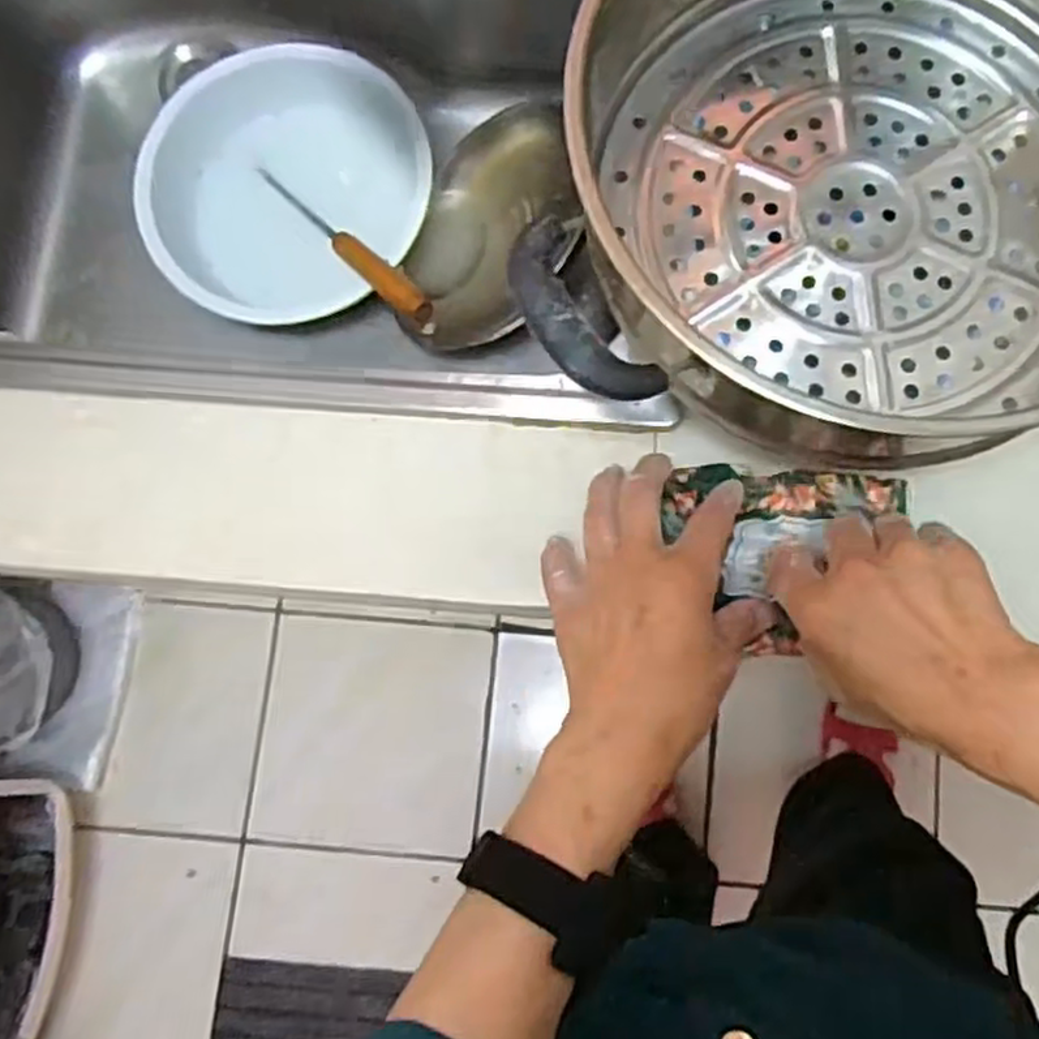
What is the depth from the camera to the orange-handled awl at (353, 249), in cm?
66.1
